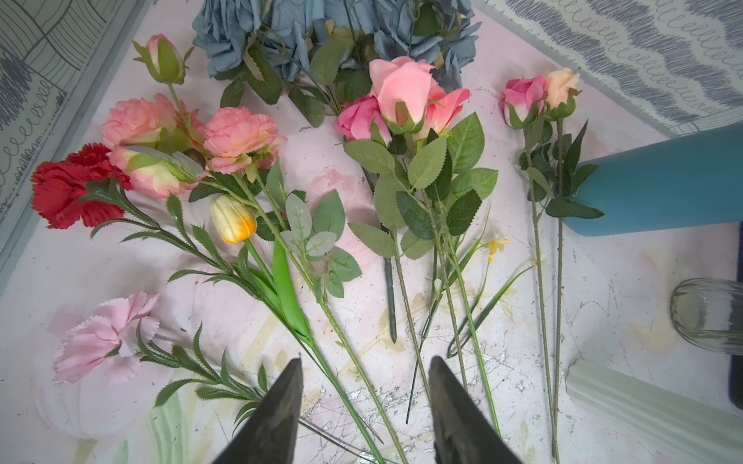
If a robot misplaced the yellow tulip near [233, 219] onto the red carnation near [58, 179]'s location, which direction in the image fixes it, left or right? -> Right.
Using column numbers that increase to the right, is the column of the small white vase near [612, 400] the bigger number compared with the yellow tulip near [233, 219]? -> Yes.
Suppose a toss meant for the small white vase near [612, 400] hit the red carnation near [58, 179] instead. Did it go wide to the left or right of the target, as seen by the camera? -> Left.
